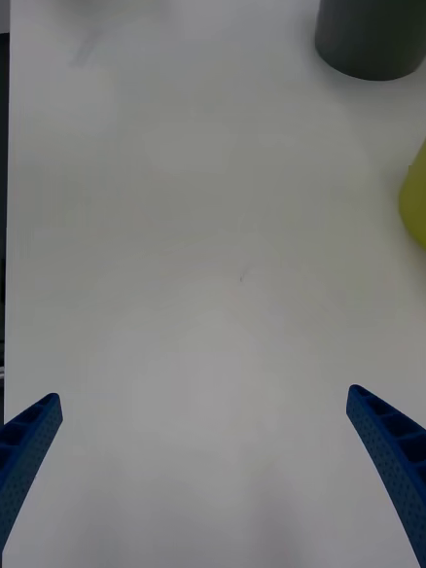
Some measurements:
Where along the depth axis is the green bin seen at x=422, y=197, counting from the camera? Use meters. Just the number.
0.379
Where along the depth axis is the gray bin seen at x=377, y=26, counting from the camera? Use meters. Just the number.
0.447
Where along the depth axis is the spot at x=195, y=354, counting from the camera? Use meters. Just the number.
0.350
